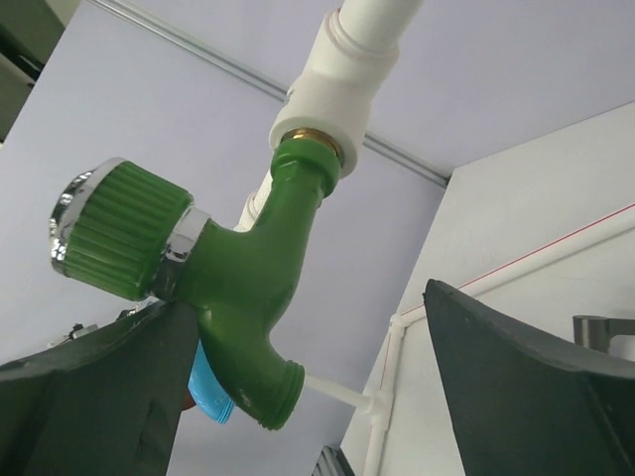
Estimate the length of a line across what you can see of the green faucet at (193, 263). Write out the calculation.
Physical size ≈ 7.3 cm
Endpoints: (51, 239), (297, 282)
Size in pixels = √((297 − 51)² + (282 − 239)²) = 250 px
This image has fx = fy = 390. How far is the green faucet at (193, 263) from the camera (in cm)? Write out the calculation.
Depth = focal length × physical size / size in pixels = 390 × 7.3 / 250 = 11.4 cm
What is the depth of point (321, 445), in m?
0.93
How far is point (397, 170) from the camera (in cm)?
94.9
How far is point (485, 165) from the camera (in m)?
0.78
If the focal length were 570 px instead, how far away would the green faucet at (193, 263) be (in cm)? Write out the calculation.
Depth = focal length × physical size / size in pixels = 570 × 7.3 / 250 = 16.6 cm
